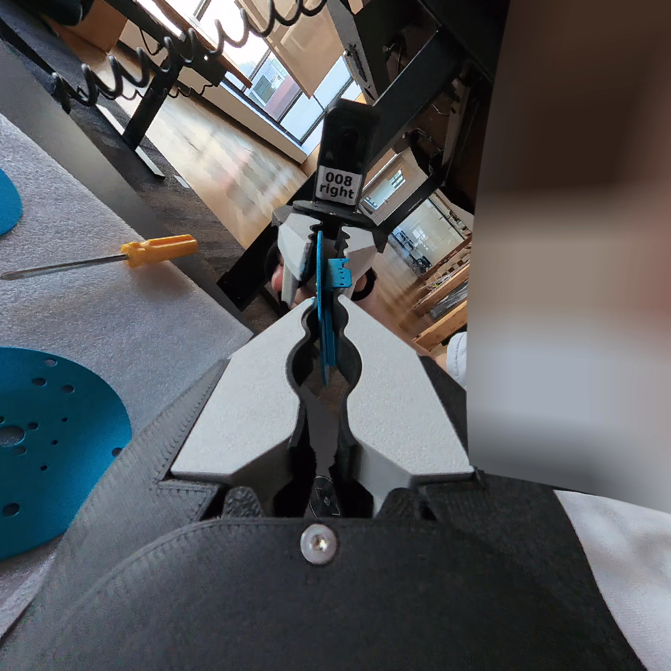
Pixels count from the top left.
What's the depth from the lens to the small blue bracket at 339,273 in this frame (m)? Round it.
0.14 m
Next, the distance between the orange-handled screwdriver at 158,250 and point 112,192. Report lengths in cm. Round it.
9 cm
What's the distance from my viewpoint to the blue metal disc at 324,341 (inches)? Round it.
5 in
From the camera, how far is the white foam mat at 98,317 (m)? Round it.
0.17 m
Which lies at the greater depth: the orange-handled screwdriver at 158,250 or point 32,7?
point 32,7
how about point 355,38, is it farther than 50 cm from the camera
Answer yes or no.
yes
